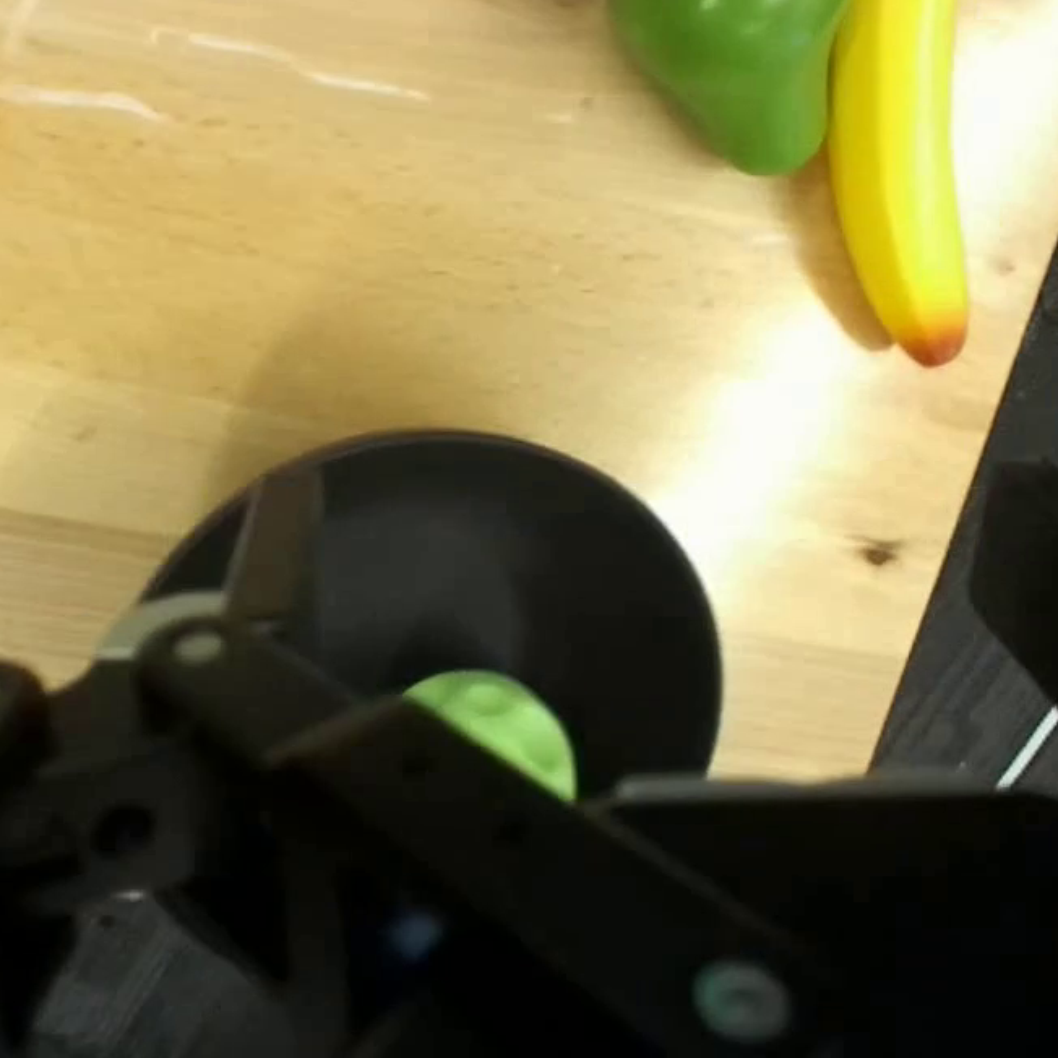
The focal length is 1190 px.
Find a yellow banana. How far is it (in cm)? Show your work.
Position in the image: (894, 46)
Edges: (830, 123), (950, 127)
Span in the image = sqrt((950 - 830)^2 + (127 - 123)^2) = 120 px
Physical span: about 3.4 cm
Distance = focal length * physical span / span in the image = 1190 * 3.4 / 120 = 33.7 cm
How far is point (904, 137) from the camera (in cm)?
34.7
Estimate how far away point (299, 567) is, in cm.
12.9
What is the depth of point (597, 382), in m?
0.381
